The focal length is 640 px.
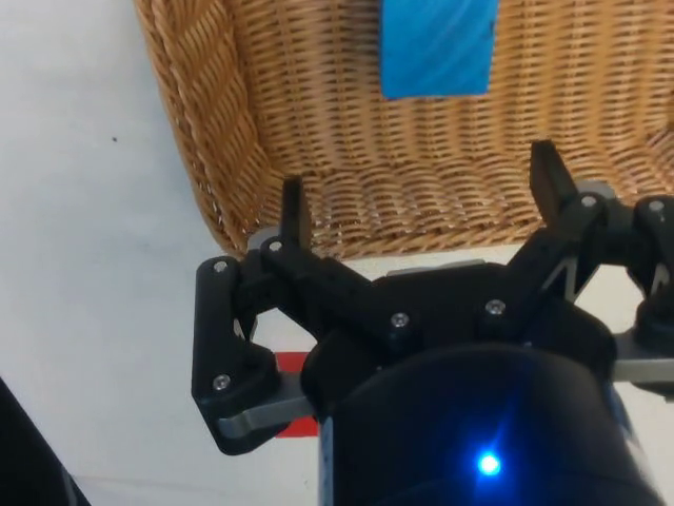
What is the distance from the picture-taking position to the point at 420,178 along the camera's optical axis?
1.257 ft

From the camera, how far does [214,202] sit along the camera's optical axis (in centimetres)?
34.8

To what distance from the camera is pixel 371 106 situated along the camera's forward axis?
366 millimetres

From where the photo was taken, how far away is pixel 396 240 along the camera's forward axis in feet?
1.189

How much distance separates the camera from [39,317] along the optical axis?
49.5cm

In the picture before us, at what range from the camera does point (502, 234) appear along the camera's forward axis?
35.8 centimetres

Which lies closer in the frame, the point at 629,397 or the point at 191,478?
the point at 629,397

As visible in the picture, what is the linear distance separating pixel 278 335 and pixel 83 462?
267 mm

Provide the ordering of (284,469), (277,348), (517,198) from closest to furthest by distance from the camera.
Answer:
(517,198), (277,348), (284,469)

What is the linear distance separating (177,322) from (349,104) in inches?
9.12

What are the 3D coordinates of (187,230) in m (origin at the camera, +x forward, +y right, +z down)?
(0.440, -0.104, -0.023)

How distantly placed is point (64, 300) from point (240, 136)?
0.719 ft

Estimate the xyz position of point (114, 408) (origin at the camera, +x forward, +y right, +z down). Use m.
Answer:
(0.570, -0.199, 0.127)

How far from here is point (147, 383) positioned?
0.548m

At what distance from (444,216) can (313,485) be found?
397mm

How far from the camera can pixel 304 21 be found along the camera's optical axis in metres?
0.333

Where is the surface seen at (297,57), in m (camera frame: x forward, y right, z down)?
(0.346, -0.022, -0.111)

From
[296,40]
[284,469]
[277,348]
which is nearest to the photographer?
[296,40]

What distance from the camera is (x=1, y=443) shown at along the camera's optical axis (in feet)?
1.965

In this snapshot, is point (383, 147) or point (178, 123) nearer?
point (178, 123)

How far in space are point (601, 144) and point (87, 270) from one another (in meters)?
0.353

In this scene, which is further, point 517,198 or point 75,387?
point 75,387
